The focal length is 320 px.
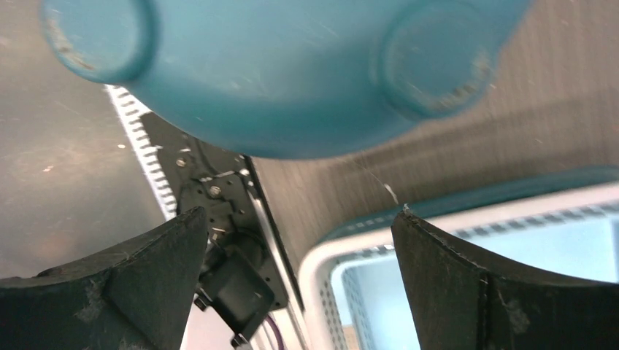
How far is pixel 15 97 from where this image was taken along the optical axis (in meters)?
0.379

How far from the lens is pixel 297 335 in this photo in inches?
17.43

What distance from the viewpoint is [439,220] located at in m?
0.255

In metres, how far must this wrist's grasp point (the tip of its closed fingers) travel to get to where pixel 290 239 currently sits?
0.271

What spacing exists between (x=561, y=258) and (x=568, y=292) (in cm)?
37.2

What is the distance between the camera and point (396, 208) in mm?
387

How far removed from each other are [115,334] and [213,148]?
32.4cm

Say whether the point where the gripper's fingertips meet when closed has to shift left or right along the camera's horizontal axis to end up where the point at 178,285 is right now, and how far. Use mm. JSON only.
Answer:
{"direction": "left", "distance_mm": 44}

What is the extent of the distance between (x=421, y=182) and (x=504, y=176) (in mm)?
98

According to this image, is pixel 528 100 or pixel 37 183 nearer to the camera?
pixel 528 100

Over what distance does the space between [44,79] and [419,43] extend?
45.2cm

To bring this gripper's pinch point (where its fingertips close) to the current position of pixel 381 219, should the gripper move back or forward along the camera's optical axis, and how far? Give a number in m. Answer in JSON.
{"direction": "forward", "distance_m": 0.188}

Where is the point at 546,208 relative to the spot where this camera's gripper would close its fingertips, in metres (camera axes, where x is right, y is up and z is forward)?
(0.187, -0.005, 0.089)

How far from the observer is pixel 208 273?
0.277m

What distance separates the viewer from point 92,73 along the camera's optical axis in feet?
0.339

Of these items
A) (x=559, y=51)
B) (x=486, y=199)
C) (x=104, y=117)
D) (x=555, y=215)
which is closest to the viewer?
(x=555, y=215)

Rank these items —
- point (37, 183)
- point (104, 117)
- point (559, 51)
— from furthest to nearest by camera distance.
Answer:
point (37, 183)
point (104, 117)
point (559, 51)

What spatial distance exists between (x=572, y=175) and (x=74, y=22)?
45.3 cm

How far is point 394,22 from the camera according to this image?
0.093m

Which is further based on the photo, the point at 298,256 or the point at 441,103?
the point at 298,256

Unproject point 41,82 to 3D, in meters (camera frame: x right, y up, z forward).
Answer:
(-0.315, 0.116, 0.373)

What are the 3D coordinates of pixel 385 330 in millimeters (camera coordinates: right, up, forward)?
(95, -180, 372)

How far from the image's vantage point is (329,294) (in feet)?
0.946

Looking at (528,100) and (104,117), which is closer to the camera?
(528,100)

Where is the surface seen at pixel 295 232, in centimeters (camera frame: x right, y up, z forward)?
(-1.3, -7.0, 41.0)

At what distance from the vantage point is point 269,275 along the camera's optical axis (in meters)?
0.418

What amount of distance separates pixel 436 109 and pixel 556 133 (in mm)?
364
